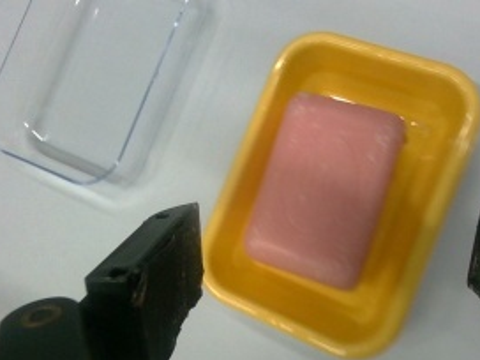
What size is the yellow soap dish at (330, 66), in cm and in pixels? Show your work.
Real span ≈ 12.9 cm
Edge pixels: (283, 330), (394, 52)
Apparent span = √((394 − 283)² + (330 − 52)²) = 299 px
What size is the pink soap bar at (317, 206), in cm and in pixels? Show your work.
Real span ≈ 7.4 cm
Edge pixels: (296, 272), (351, 105)
Apparent span = √((351 − 296)² + (272 − 105)²) = 176 px
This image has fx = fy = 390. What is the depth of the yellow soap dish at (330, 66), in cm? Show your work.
Distance from the camera = focal length × real span ÷ apparent span = 390 × 12.9 ÷ 299 = 16.8 cm
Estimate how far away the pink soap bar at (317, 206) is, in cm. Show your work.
Distance from the camera = focal length × real span ÷ apparent span = 390 × 7.4 ÷ 176 = 16.4 cm
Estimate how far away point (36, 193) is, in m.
0.236
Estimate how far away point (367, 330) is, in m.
0.158
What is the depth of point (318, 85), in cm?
18.8
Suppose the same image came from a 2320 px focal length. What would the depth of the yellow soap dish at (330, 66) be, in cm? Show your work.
Distance from the camera = focal length × real span ÷ apparent span = 2320 × 12.9 ÷ 299 = 100.1 cm
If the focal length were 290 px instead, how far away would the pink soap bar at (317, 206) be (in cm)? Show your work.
Distance from the camera = focal length × real span ÷ apparent span = 290 × 7.4 ÷ 176 = 12.2 cm
